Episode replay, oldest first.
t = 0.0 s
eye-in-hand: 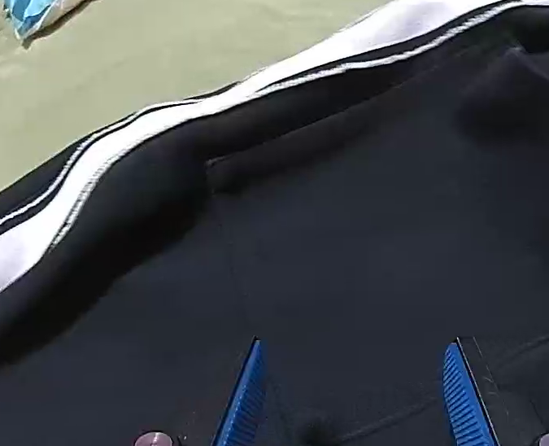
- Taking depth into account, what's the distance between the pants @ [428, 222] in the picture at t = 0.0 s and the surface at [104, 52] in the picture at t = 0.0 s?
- approximately 41.9 cm
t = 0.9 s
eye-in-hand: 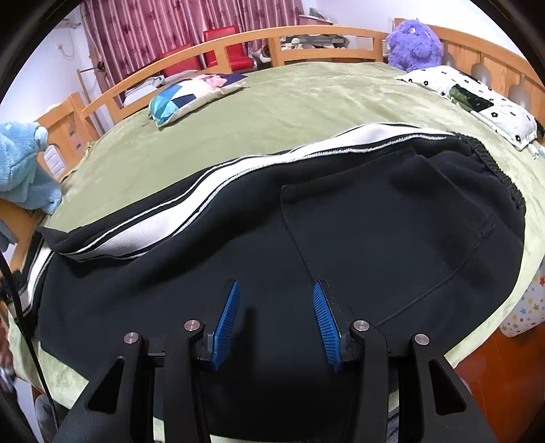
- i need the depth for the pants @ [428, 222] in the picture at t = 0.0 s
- approximately 19.8 cm
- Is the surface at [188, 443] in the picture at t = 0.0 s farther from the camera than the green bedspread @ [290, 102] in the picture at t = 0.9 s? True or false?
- false
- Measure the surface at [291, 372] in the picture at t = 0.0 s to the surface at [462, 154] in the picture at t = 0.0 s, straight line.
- approximately 12.3 cm
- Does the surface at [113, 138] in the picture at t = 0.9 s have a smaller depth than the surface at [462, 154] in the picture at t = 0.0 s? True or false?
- false
